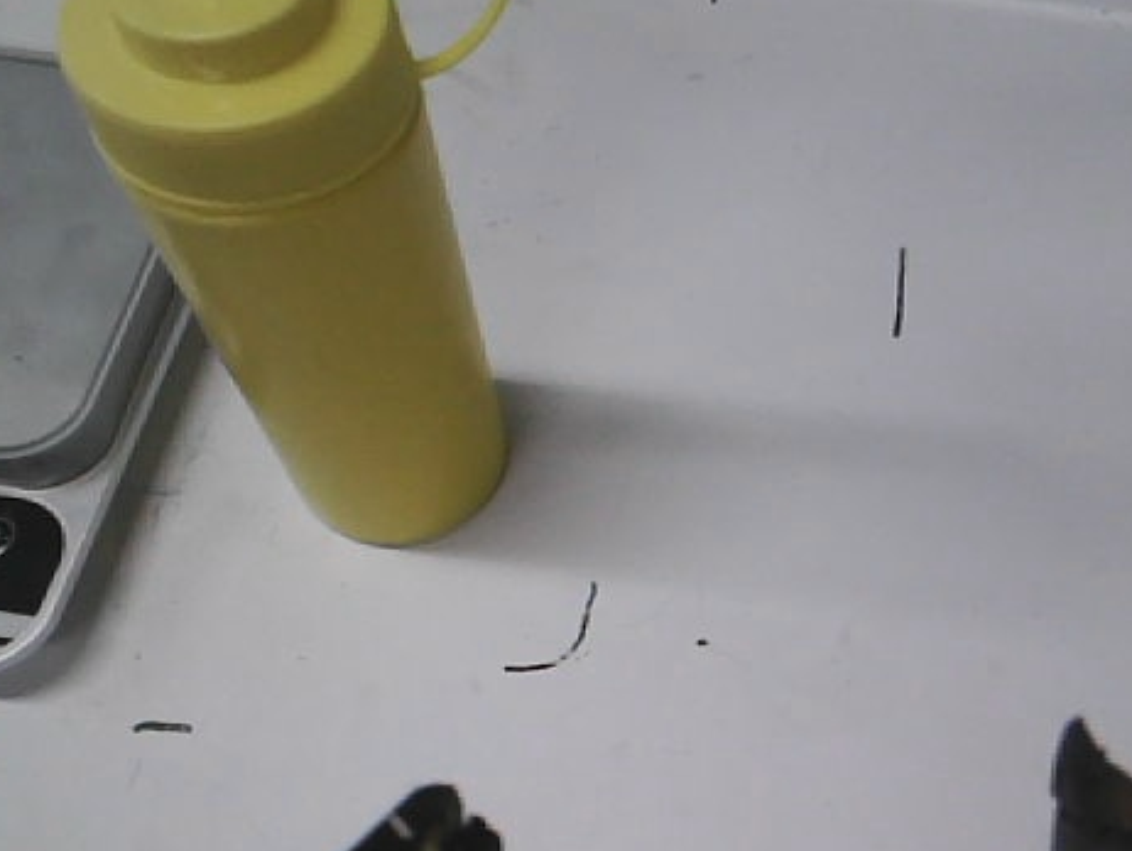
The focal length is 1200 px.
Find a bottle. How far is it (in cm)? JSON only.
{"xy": [253, 101], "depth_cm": 21.9}
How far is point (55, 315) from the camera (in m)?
0.347
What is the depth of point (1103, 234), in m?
0.435
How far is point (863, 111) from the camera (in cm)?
45.6
